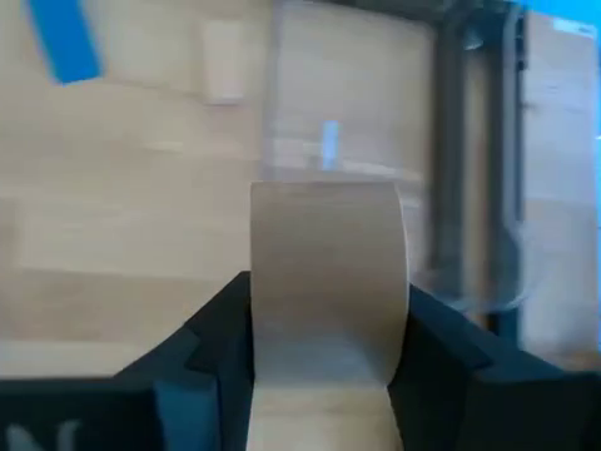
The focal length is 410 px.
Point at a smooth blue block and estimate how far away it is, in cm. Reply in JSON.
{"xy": [80, 68], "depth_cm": 30.3}
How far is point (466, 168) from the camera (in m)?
0.37
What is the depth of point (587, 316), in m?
0.37
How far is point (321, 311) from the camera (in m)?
0.08
